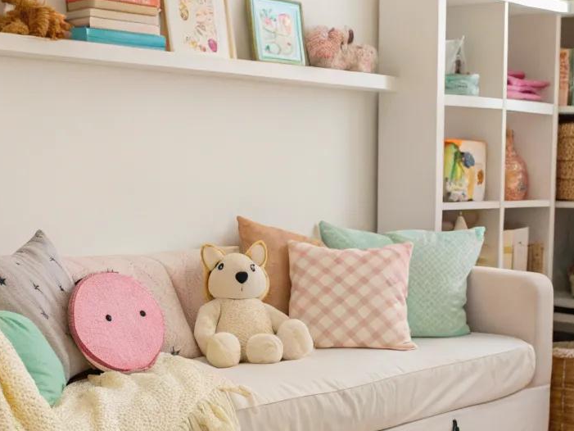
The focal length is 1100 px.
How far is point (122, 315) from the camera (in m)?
2.957
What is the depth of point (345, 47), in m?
4.023
